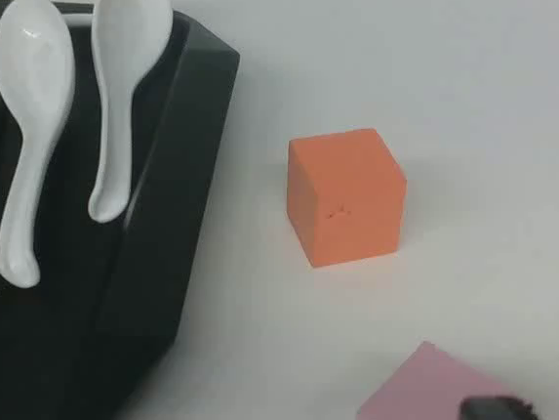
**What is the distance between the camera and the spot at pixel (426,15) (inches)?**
17.7 inches.

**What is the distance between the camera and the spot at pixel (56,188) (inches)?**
13.1 inches.

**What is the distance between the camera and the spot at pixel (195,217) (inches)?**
11.9 inches.

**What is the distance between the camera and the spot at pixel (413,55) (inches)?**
16.6 inches.

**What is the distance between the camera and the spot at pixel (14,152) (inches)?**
13.5 inches.

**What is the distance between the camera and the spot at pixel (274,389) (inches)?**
11.0 inches.

